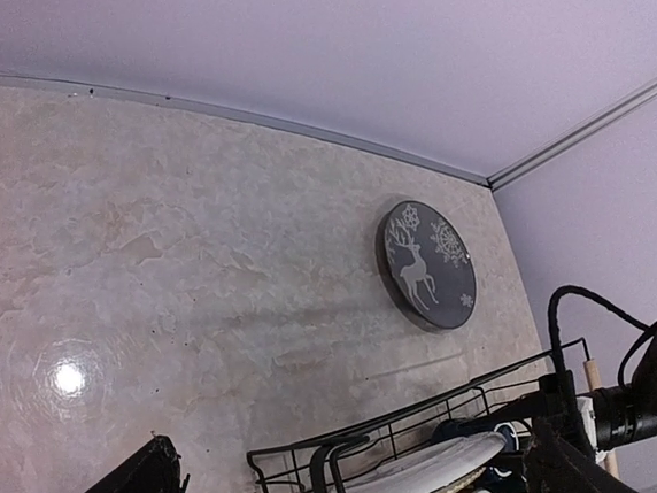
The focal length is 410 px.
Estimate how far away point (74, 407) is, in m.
0.28
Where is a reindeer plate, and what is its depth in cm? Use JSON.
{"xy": [427, 260], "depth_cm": 64.0}
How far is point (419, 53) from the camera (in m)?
0.52
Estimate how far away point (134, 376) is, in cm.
32.1
